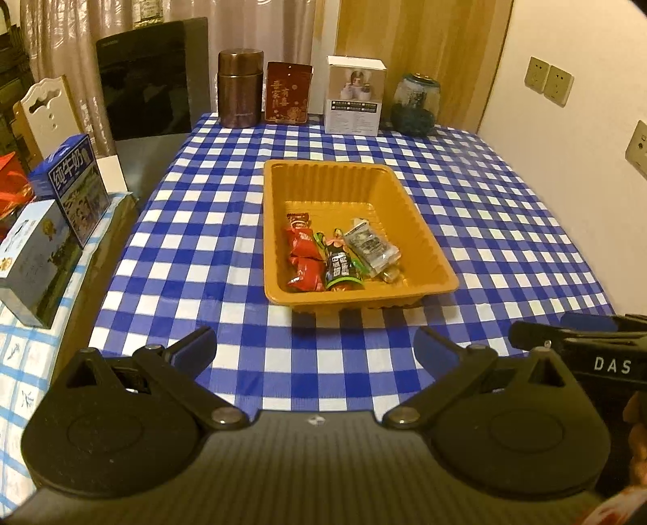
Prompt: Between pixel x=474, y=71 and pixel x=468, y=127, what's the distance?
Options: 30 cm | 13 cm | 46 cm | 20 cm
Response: 20 cm

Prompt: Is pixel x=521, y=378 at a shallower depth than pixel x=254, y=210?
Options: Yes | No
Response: Yes

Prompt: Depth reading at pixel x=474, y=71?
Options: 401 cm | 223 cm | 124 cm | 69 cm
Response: 69 cm

